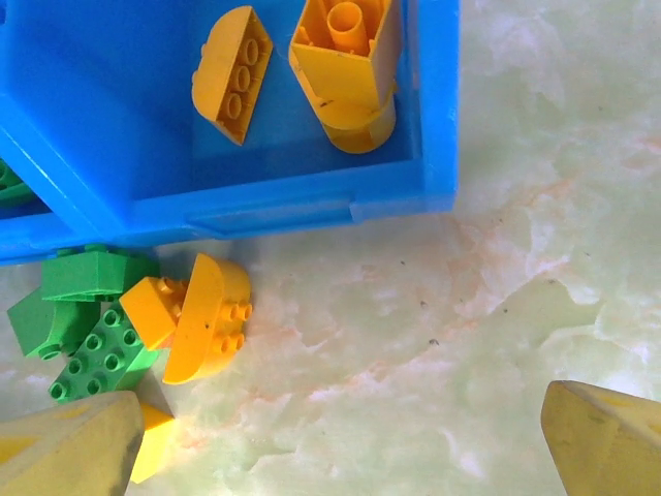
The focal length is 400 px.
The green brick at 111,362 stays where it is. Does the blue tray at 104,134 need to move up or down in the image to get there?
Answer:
down
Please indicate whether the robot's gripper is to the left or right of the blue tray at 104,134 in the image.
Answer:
right
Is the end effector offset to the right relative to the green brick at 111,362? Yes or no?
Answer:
yes
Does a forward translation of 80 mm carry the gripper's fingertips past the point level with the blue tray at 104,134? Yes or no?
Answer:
no
